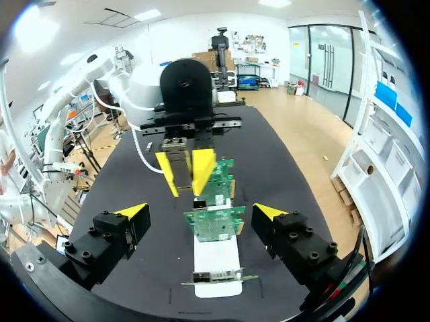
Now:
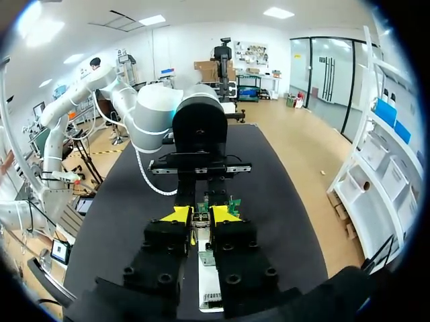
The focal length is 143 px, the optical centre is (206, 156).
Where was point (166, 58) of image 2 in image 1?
[163, 51]
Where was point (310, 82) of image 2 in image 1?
[310, 69]
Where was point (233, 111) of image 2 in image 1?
[233, 100]
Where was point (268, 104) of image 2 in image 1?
[268, 92]
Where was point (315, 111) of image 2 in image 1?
[316, 98]
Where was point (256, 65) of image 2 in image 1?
[254, 54]
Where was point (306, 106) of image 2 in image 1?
[306, 94]
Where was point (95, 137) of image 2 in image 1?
[96, 133]
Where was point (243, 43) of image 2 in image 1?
[241, 33]
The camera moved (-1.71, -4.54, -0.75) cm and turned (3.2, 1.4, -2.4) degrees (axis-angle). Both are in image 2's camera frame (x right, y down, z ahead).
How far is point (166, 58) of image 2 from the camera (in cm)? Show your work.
Match in image 1: (163, 51)
Lens distortion: too large to triangulate
Estimated depth ~ 288.2 cm
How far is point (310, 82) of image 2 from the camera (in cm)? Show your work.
Match in image 1: (310, 69)
Lens distortion: too large to triangulate
Estimated depth ~ 274.3 cm
